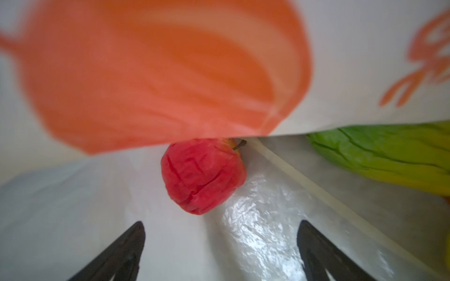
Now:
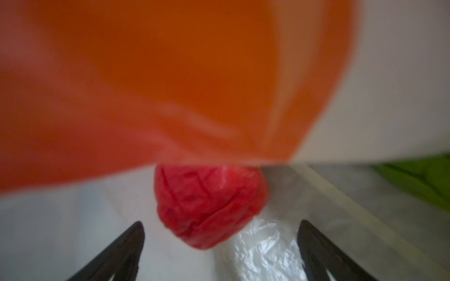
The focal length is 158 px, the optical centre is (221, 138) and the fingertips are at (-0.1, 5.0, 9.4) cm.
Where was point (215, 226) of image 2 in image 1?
[207, 195]
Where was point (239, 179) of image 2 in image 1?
[223, 160]
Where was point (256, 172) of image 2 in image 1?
[234, 156]
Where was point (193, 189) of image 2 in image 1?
[191, 169]
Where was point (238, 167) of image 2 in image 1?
[221, 152]
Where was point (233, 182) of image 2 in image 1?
[219, 163]
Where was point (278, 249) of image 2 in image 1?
[254, 217]
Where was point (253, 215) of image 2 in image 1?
[234, 187]
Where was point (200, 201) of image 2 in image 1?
[196, 177]
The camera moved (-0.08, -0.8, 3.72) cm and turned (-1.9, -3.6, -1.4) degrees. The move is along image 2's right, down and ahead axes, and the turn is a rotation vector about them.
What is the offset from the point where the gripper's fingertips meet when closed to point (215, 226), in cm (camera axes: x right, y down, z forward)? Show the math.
In image 1: (207, 195)
Lens distortion: small
With the camera's turn undone = (207, 195) rotated by (1.9, 3.6, 1.4) degrees = (216, 189)
Disparity in y = 189 − 226 = -37 px
Pixels from centre = 189 − 138 = 51 px
Depth = (focal length × move down − pixels from centre × move ahead) ÷ disparity = (158 × (-0.8) − 51 × 3.72) ÷ (-37) = (-126.4 − 189.72) ÷ (-37) = -316.12 ÷ (-37) = 8.5 cm
Right of the camera ≈ -0.3 cm
Down from the camera ≈ 4.5 cm
Offset = (right, down, depth) − fingertips = (-0.3, 4.5, 8.5) − (-0.1, 5.0, 9.4) = (-0.2, -0.5, -0.9) cm
Between the fingers? yes
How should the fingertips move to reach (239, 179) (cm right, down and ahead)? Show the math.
In image 1: (223, 160)
Lens distortion: small
With the camera's turn undone = (223, 160) rotated by (1.9, 3.6, 1.4) degrees = (232, 155)
Disparity in y = 155 − 179 = -24 px
Pixels from centre = 155 − 138 = 17 px
Depth = (focal length × move down − pixels from centre × move ahead) ÷ disparity = (158 × (-0.8) − 17 × 3.72) ÷ (-24) = (-126.4 − 63.24) ÷ (-24) = -189.64 ÷ (-24) = 7.9 cm
Right of the camera = (x − centre x) × depth ÷ focal length = (239 − 221) × 7.9 ÷ 158 = 0.9 cm
Down from the camera = (y − centre y) × depth ÷ focal length = (179 − 138) × 7.9 ÷ 158 = 2.1 cm
Offset = (right, down, depth) − fingertips = (0.9, 2.1, 7.9) − (-0.1, 5.0, 9.4) = (1.0, -2.9, -1.5) cm
Between the fingers? no
